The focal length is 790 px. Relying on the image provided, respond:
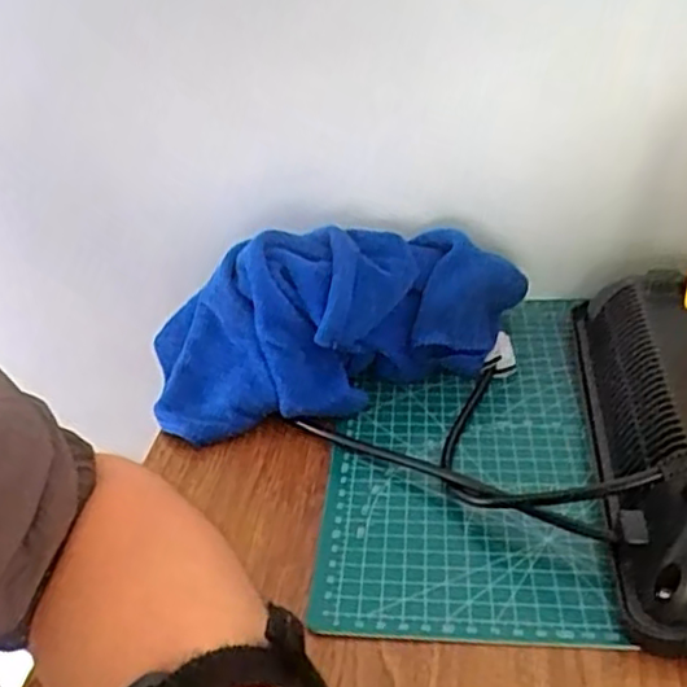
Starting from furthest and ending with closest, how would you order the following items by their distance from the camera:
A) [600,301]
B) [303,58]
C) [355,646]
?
[600,301] > [303,58] > [355,646]

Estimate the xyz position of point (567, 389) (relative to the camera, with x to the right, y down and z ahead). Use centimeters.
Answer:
(13.9, 2.9, 49.5)

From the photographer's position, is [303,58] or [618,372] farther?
[618,372]

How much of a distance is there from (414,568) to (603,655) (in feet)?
0.299

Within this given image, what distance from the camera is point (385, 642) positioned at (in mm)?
352

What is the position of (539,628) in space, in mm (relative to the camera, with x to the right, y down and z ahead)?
(87, 126, 353)

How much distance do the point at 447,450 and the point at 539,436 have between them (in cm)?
5.6

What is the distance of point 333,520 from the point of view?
0.416 m

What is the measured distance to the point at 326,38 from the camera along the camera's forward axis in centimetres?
38.1

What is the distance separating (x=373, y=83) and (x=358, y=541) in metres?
0.230

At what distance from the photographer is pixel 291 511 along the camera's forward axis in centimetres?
42.9

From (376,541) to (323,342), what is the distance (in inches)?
5.21

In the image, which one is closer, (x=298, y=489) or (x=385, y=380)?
(x=298, y=489)

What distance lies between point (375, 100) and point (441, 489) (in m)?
0.211

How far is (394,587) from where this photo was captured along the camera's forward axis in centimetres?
37.4

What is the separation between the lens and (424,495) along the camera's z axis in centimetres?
42.6

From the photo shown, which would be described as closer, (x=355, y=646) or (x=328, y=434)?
(x=355, y=646)

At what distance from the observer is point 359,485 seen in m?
0.437

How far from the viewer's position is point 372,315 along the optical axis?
498mm

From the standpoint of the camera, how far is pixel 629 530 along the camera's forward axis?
1.177ft

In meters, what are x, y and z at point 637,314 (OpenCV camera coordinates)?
(0.180, -0.018, 0.487)

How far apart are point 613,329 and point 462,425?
11.9 cm

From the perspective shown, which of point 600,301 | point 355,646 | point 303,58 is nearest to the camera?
point 355,646
